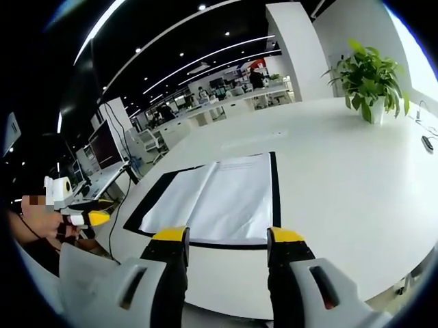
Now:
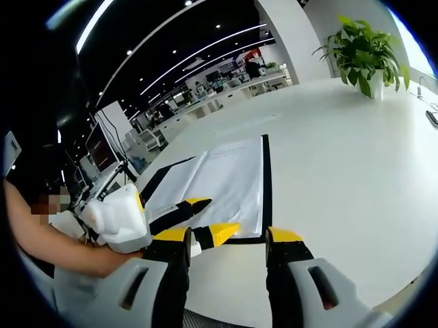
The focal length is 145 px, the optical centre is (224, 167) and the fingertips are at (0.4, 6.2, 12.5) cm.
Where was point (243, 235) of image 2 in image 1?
[254, 242]
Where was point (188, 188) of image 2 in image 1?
[200, 196]
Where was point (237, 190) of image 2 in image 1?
[248, 202]
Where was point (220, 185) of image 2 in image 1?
[232, 197]
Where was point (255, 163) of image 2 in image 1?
[264, 179]
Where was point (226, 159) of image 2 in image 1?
[236, 172]
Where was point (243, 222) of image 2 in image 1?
[253, 232]
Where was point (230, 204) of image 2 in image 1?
[242, 215]
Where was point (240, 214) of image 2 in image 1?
[251, 224]
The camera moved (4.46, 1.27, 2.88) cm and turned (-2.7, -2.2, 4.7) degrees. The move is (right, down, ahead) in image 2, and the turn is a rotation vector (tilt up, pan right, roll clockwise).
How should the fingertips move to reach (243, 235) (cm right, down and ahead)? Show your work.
Same point in image 1: (254, 242)
Lens distortion: too large to triangulate
Depth by eye ≈ 18.8 cm
Right of the camera ≈ 2.7 cm
Down from the camera ≈ 9.7 cm
From the fingertips = (right, down, depth) - fingertips = (2.7, 9.7, 18.8) - (0.4, 6.2, 12.5) = (2.3, 3.5, 6.3) cm
If I closed now, would that point be between the fingertips? no
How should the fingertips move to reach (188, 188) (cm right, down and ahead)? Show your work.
Same point in image 1: (200, 196)
Lens distortion: small
With the camera's turn undone = (200, 196) rotated by (2.7, 2.2, -4.7) degrees = (208, 190)
Disparity in x = 208 - 188 = 20 px
Pixels from centre = 208 - 224 = -16 px
Depth = (focal length * move right - pixels from centre * move ahead) / disparity = (145 * 4.46 - (-16) * 2.88) / 20 = (646.7 - (-46.08)) / 20 = 692.78 / 20 = 34.6 cm
Right of the camera ≈ -8.9 cm
Down from the camera ≈ 5.2 cm
From the fingertips = (right, down, depth) - fingertips = (-8.9, 5.2, 34.6) - (0.4, 6.2, 12.5) = (-9.3, -1.0, 22.1) cm
If I closed now, would that point be between the fingertips? no
